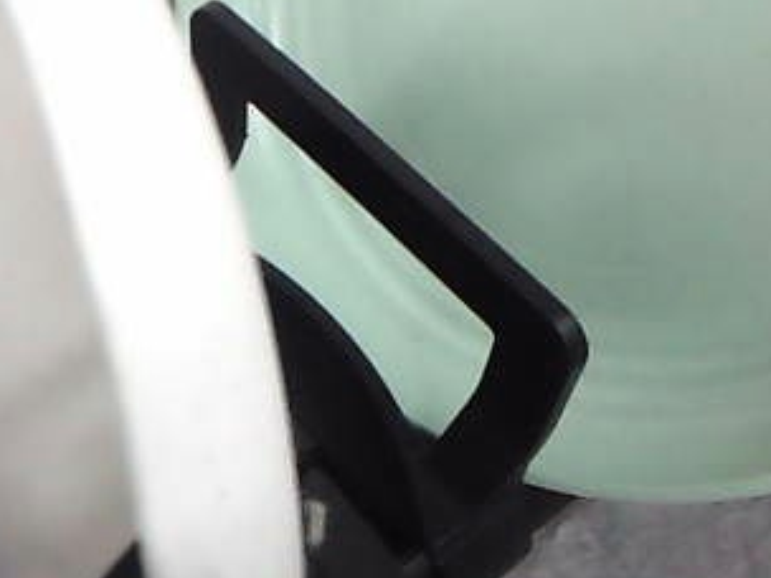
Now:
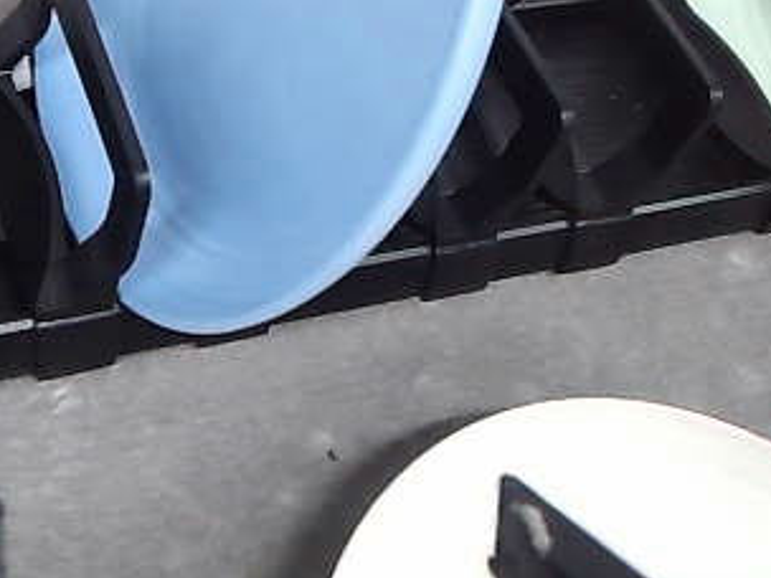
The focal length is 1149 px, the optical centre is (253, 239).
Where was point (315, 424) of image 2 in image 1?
out of view
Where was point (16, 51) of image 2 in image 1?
out of view
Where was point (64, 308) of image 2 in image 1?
out of view
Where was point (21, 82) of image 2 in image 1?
out of view
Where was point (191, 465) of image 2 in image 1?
out of view
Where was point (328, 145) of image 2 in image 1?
out of view
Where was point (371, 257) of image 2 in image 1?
out of view
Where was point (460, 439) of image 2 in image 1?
out of view
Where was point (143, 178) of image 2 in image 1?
out of view
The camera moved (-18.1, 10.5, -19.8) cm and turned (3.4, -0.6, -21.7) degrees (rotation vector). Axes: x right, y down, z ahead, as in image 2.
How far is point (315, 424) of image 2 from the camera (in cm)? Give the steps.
Same point in image 1: out of view, so can't triangulate
Estimated depth ≈ 35.1 cm
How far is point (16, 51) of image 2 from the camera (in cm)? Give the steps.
Same point in image 1: out of view, so can't triangulate
Estimated depth ≈ 37.3 cm
